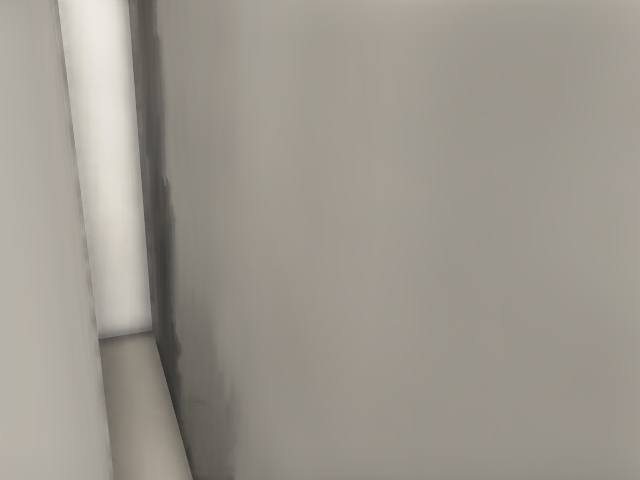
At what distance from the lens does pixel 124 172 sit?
3.164 feet

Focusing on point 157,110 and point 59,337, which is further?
point 157,110

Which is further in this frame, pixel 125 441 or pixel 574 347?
pixel 125 441

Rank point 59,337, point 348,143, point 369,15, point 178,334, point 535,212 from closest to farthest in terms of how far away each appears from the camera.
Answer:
point 59,337 → point 535,212 → point 369,15 → point 348,143 → point 178,334

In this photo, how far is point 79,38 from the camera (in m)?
0.86

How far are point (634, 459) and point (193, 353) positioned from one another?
576 mm

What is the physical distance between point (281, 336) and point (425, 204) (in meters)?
0.17

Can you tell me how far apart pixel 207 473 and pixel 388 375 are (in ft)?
1.68

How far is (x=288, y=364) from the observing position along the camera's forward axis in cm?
31.7

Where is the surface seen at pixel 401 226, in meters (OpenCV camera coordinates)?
(0.027, -0.005, 0.187)

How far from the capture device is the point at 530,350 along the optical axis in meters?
0.14

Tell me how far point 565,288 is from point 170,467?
0.78 metres

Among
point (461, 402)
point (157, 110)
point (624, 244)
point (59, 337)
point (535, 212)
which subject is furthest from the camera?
point (157, 110)

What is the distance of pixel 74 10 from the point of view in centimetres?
84.3

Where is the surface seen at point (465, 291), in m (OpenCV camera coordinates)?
(0.041, 0.015, 0.158)

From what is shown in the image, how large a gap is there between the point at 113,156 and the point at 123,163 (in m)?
0.02

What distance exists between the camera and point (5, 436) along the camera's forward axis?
2.0cm

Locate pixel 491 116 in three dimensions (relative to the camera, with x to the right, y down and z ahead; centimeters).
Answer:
(4.3, -3.1, 14.1)

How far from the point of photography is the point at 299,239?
27.8 cm

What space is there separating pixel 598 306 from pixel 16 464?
0.388ft

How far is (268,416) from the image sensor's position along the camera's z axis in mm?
369

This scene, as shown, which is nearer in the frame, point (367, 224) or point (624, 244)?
point (624, 244)

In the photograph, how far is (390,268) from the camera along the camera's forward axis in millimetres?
197
